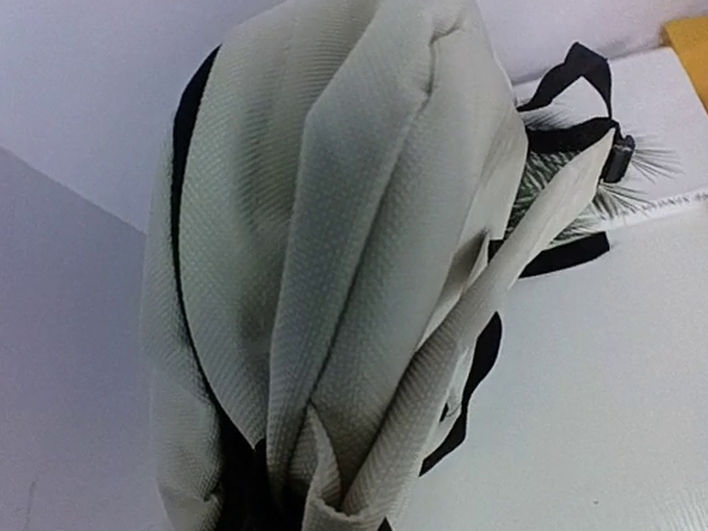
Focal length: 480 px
1. Out of the student bag at (334,265) and the point at (0,297), which one is the farther away?
point at (0,297)
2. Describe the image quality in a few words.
Slightly soft and grainy, with muted colours.
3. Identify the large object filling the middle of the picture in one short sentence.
It is a pale fabric bag with black straps and trim.
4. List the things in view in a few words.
Pale bag, black straps, green spiky foliage, white surfaces, yellow-orange corner.
